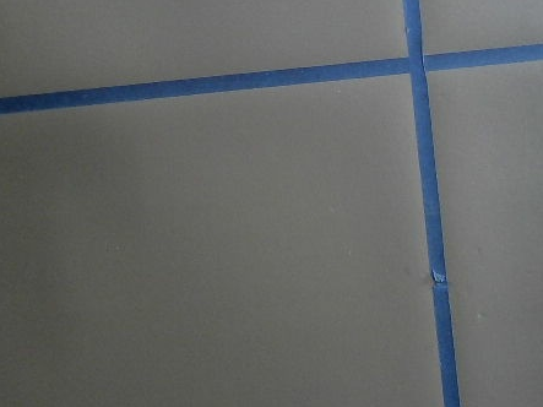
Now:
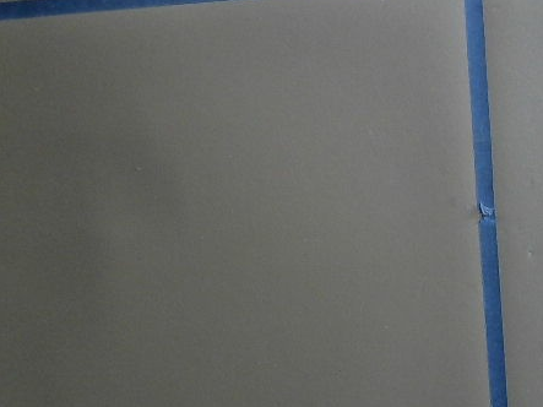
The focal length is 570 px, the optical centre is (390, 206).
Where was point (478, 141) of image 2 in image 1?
[429, 214]
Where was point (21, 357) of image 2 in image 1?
out of view
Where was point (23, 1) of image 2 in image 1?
[11, 98]
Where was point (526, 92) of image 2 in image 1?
[470, 170]
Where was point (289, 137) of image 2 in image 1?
[256, 216]
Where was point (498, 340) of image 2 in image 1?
[454, 397]
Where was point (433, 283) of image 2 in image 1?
[392, 346]
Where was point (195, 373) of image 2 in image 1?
out of view
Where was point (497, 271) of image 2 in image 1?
[450, 333]
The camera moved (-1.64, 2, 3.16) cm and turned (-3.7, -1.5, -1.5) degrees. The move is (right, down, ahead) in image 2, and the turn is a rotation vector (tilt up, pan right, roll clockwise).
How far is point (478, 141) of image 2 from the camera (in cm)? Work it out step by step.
Same point in image 1: (429, 214)
Lens distortion: small
Without the rotation = (429, 214) rotated by (3.7, 1.5, 1.5) degrees = (444, 178)
Disparity in y = 178 − 141 = 37 px
Pixels from centre = 178 − 206 = -28 px
Depth = (focal length × move down − pixels from centre × move ahead) ÷ disparity = (570 × 2 − (-28) × 3.16) ÷ 37 = (1140 − (-88.48)) ÷ 37 = 1228.48 ÷ 37 = 33.2 cm
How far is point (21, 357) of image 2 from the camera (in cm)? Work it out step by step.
Same point in image 1: out of view, so can't triangulate
Estimated depth ≈ 33.5 cm
